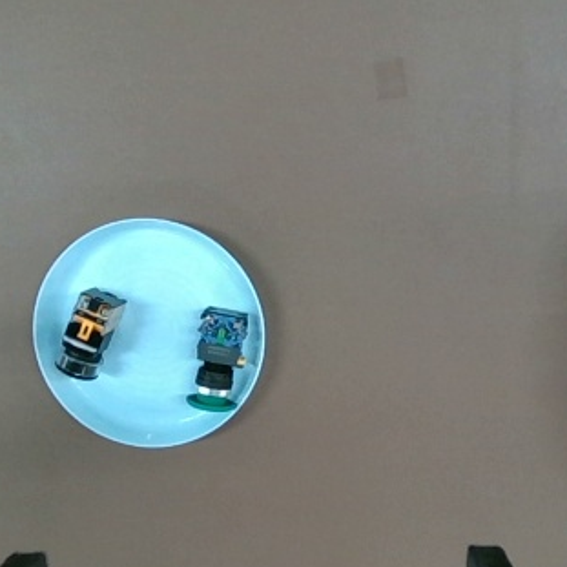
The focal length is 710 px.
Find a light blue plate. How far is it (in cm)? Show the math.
Position in the image: (161, 265)
Edge pixels: (70, 412), (228, 254)
Size in pixels = √((228 − 70)² + (412 − 254)²) = 223 px
True size ≈ 18.3 cm
Distance = focal length × true size ÷ size in pixels = 710 × 18.3 ÷ 223 = 58.3 cm
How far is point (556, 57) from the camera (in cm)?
53.3
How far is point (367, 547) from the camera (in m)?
0.597
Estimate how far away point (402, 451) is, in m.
0.584
